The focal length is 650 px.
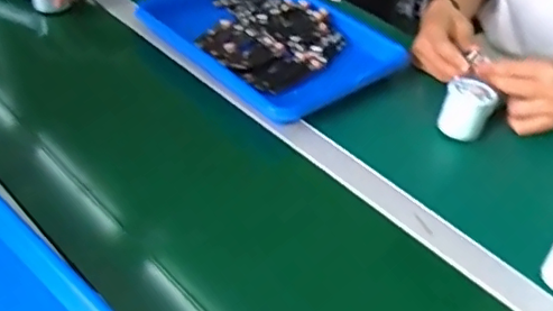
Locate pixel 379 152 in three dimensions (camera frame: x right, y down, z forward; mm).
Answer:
(134, -3, 857)

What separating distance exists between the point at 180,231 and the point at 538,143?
34.21 inches

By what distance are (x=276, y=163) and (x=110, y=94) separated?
0.383 m

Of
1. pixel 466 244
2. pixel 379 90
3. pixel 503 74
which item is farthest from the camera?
pixel 379 90

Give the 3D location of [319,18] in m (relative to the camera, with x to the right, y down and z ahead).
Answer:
(0.062, -0.199, 0.974)

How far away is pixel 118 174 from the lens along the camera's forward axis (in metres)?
1.384

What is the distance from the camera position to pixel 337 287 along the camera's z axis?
1.561m

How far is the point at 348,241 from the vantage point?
4.968 ft

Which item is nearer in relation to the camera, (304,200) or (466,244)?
(466,244)

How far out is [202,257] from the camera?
5.037ft

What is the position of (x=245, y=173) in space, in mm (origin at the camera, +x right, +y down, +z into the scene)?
(-68, 40, 1402)

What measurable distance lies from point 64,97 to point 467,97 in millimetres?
710

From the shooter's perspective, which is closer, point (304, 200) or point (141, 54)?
point (141, 54)

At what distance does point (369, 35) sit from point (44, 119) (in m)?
0.661

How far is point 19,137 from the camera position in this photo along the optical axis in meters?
1.267

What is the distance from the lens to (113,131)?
127.0cm

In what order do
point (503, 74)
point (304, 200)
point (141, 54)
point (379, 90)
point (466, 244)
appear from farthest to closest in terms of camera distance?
point (304, 200) → point (141, 54) → point (379, 90) → point (503, 74) → point (466, 244)

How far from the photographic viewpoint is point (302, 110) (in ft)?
2.677

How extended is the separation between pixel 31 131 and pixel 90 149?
121mm

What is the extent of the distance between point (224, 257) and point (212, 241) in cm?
5.1

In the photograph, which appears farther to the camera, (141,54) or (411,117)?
(141,54)

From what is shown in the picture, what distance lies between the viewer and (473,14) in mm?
1188

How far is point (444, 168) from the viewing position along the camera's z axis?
86.5 cm
